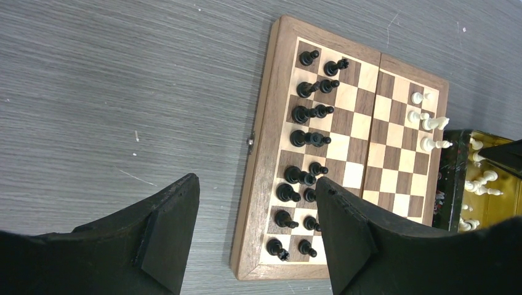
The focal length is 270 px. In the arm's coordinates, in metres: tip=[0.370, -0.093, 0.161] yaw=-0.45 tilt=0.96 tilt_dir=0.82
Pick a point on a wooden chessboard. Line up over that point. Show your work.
Wooden chessboard: at (369, 99)
Going straight down, the gripper lands at: (204, 169)
Offset right in the picture ≈ 0.198 m
Offset up in the picture ≈ 0.085 m
Picture right, in the arm's axes = (cos(yaw), sin(yaw)) = (cos(-0.45), sin(-0.45)) = (0.900, -0.435)
Picture up, in the arm's axes = (-sin(yaw), cos(yaw)) = (0.435, 0.900)
Move = offset right * picture right + offset up * picture up = 0.198 * (0.900, -0.435) + 0.085 * (0.435, 0.900) = (0.215, -0.010) m
Goal = tip + move = (0.370, -0.093) + (0.215, -0.010) = (0.585, -0.103) m
Length of the move = sqrt(0.215^2 + (-0.010)^2) = 0.215 m
Lined up to begin with (within 0.02 m)? 0.215 >= 0.02, so no
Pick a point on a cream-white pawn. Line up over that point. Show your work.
Cream-white pawn: at (428, 144)
Going straight down, the gripper lands at: (204, 169)
Offset right in the picture ≈ 0.305 m
Offset up in the picture ≈ 0.032 m
Picture right, in the arm's axes = (cos(yaw), sin(yaw)) = (cos(-0.45), sin(-0.45)) = (0.900, -0.435)
Picture up, in the arm's axes = (-sin(yaw), cos(yaw)) = (0.435, 0.900)
Move = offset right * picture right + offset up * picture up = 0.305 * (0.900, -0.435) + 0.032 * (0.435, 0.900) = (0.288, -0.104) m
Goal = tip + move = (0.370, -0.093) + (0.288, -0.104) = (0.658, -0.197) m
Length of the move = sqrt(0.288^2 + (-0.104)^2) = 0.306 m
Lined up to begin with (within 0.02 m)? 0.306 >= 0.02, so no
